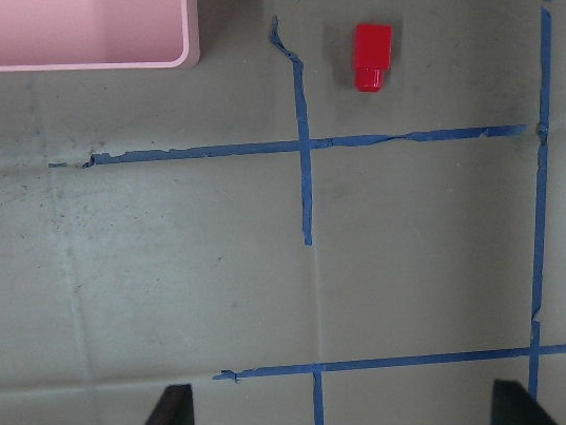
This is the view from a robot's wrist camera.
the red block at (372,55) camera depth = 17.0 in
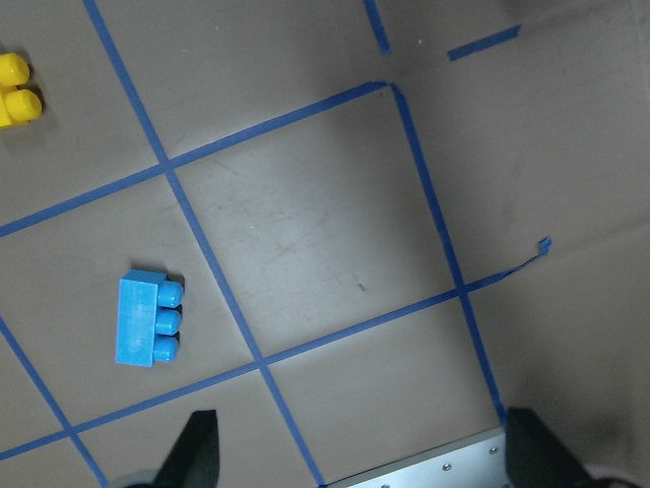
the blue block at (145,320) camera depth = 17.5 in
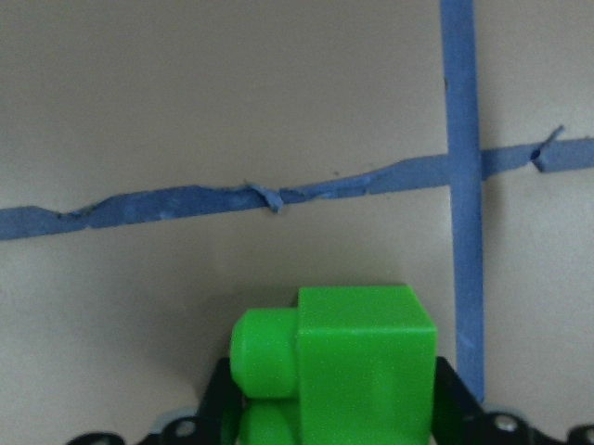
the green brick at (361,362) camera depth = 4.7 in
